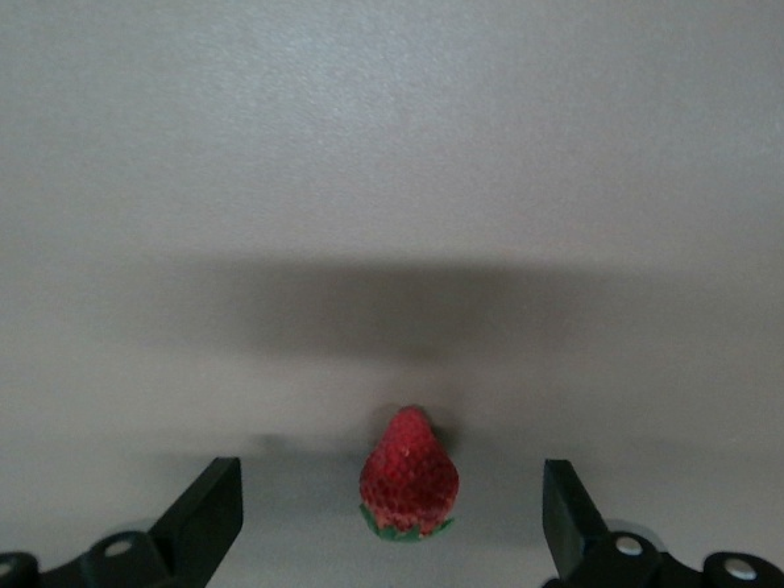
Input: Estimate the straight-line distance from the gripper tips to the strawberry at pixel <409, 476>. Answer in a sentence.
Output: The gap between the jaw tips and the strawberry at pixel <409, 476> is about 1.2 centimetres.
